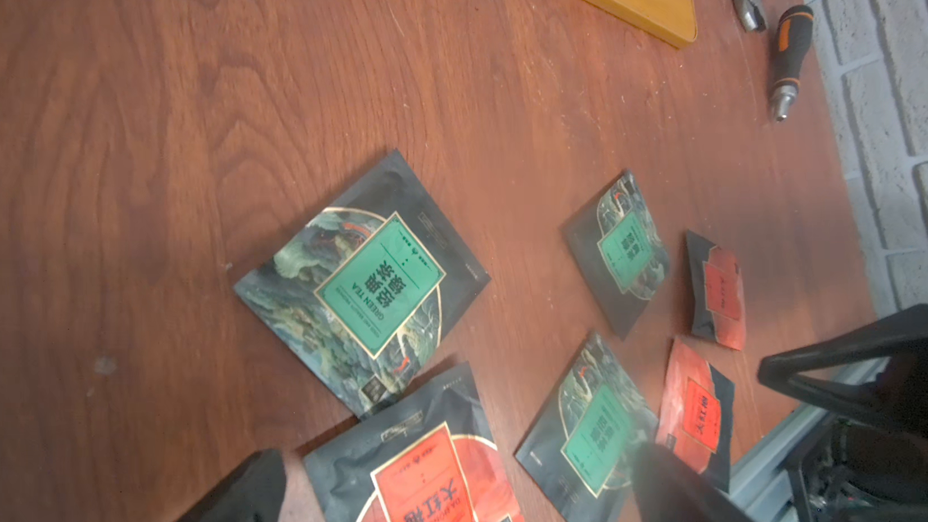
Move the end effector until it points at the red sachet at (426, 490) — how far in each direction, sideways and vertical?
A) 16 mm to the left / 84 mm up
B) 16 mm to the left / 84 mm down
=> B
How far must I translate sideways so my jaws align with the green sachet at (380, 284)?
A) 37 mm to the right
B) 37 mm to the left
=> B
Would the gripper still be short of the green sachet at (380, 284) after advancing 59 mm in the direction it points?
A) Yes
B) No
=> A
